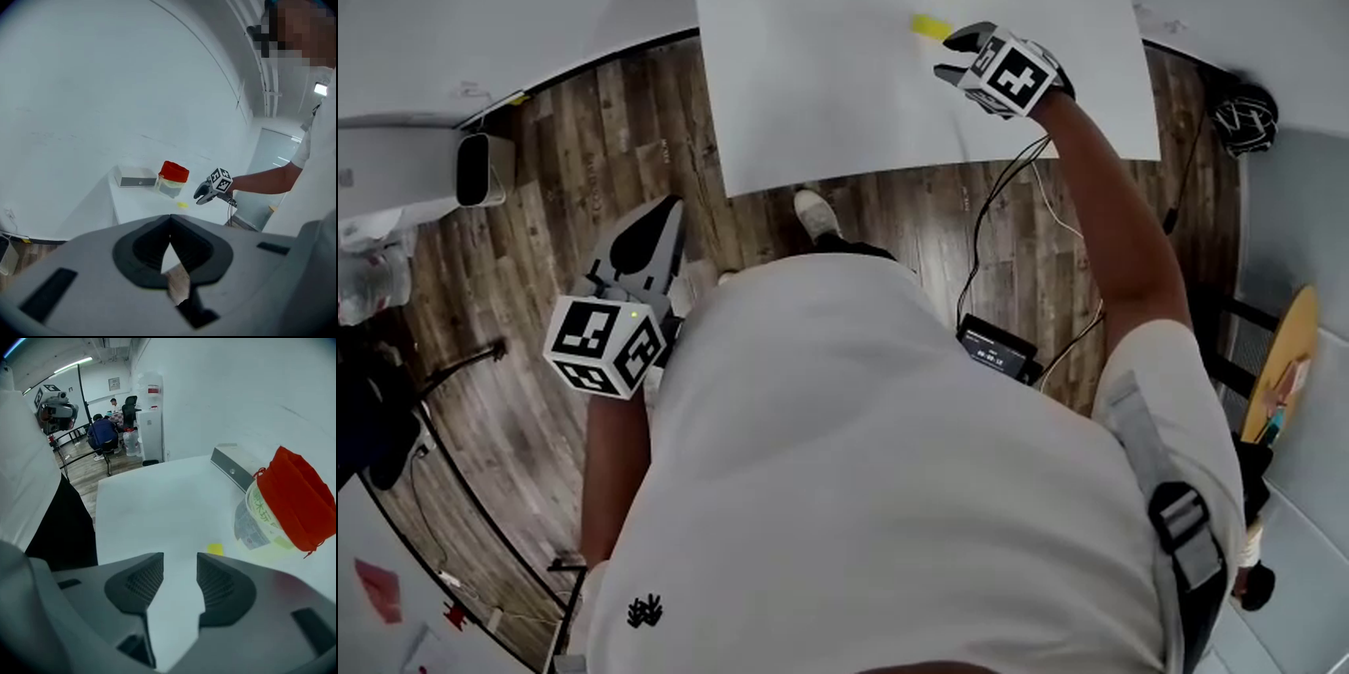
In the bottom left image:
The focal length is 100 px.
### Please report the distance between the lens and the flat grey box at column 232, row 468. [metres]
0.283 metres

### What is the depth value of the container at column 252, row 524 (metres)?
0.141 metres

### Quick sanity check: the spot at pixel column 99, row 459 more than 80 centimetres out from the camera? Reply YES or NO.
YES

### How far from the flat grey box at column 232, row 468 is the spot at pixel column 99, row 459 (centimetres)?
232.4 centimetres

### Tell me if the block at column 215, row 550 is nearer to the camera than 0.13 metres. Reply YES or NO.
NO

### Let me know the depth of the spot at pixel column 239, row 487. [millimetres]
278 millimetres

